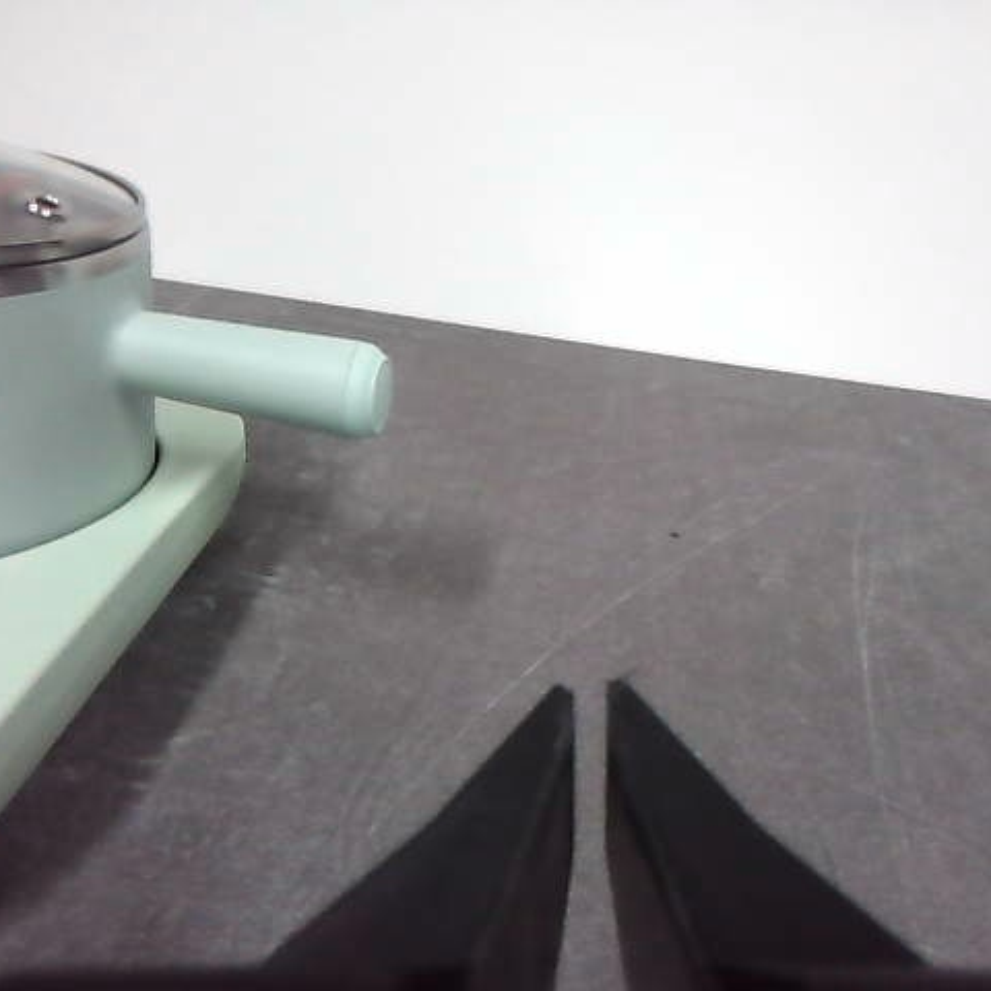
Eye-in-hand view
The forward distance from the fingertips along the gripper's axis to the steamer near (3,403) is 15.3 centimeters.
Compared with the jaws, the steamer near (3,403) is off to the left.
